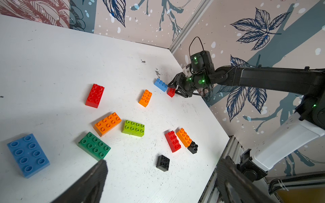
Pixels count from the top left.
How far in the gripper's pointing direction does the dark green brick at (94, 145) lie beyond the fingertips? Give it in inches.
5.0 inches
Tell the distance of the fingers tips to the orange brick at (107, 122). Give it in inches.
10.1 inches
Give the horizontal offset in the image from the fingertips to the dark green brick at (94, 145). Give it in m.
Left: 0.155 meters
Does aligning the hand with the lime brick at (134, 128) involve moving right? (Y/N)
N
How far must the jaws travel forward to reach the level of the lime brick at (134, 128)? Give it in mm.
207 millimeters
